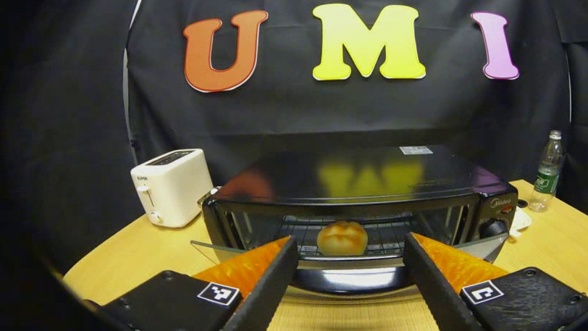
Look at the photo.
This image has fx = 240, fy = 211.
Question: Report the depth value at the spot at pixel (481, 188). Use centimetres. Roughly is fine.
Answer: Depth: 16 centimetres.

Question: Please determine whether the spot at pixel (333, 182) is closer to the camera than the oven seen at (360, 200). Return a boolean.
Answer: False

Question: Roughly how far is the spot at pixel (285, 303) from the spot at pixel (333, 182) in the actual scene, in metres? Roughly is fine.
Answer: Just about 0.21 metres.

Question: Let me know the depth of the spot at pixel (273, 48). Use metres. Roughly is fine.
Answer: Maybe 0.57 metres.

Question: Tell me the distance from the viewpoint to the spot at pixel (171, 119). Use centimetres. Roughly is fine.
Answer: I'd estimate 68 centimetres.

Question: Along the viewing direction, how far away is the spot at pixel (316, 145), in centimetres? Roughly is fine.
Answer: 62 centimetres from the camera.

